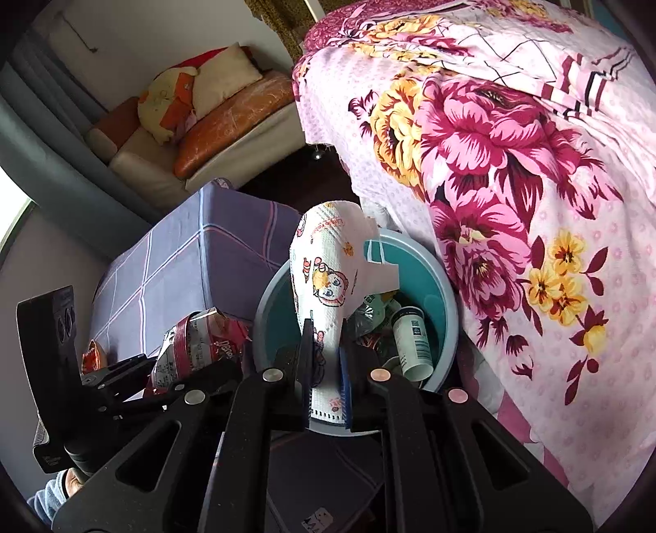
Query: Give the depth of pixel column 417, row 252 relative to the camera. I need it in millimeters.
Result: 253 mm
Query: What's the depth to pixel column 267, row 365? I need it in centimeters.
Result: 27.6 cm
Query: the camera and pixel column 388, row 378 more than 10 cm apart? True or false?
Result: false
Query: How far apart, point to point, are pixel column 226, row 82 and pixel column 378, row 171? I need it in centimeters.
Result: 125.2 cm
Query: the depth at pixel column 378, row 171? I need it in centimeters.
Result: 28.4 cm
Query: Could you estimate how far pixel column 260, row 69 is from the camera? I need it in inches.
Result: 42.4 in
